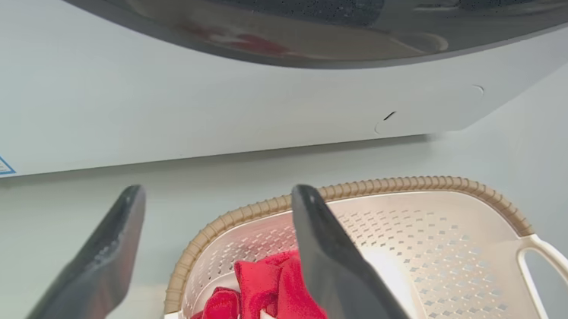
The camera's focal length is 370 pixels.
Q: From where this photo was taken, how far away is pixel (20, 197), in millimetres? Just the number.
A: 315
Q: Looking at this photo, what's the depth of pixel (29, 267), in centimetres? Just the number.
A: 29.3
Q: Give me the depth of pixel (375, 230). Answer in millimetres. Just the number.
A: 354
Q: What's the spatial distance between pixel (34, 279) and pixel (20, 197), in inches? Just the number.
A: 3.2
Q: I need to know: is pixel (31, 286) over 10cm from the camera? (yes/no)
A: Yes
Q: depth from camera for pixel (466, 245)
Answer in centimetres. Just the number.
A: 32.2
